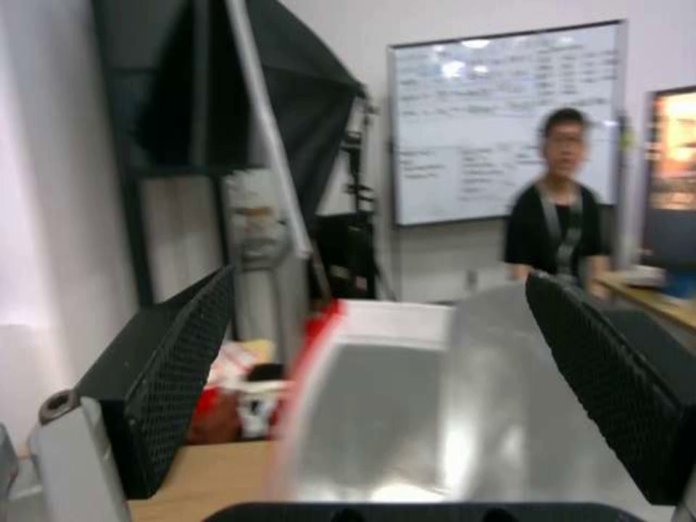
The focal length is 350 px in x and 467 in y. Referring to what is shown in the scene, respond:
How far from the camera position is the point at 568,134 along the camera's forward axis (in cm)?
147.3

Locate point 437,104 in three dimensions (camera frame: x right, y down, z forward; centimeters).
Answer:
(56.3, -75.1, 224.0)

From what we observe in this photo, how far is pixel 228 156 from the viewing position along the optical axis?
1031 mm

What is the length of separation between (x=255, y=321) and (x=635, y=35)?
264.6 cm

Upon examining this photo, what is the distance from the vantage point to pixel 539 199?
161.5 centimetres

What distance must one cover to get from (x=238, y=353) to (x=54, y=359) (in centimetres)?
62.4

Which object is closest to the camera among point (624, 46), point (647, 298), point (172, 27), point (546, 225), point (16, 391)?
point (16, 391)

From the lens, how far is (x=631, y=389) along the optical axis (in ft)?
0.251

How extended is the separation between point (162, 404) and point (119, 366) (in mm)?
11

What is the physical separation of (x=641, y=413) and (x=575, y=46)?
2.691 m

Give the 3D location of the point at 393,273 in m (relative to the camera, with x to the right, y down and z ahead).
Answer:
(0.325, 0.075, 2.615)

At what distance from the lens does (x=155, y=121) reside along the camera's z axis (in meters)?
0.769

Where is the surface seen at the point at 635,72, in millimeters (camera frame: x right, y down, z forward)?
(1823, -902, 2209)

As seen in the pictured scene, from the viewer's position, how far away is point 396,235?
8.401 ft

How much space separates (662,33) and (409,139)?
164.1 cm

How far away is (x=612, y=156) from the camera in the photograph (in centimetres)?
226.4

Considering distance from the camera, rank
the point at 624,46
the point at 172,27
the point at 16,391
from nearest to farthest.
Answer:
the point at 16,391 < the point at 172,27 < the point at 624,46

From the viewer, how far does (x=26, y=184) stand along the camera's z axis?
2.040 feet

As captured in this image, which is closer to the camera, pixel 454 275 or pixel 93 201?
pixel 93 201

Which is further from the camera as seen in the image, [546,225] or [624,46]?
[624,46]

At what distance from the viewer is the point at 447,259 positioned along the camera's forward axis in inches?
101.99

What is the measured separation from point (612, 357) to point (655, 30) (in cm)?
300.2

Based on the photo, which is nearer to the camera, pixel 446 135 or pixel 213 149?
pixel 213 149
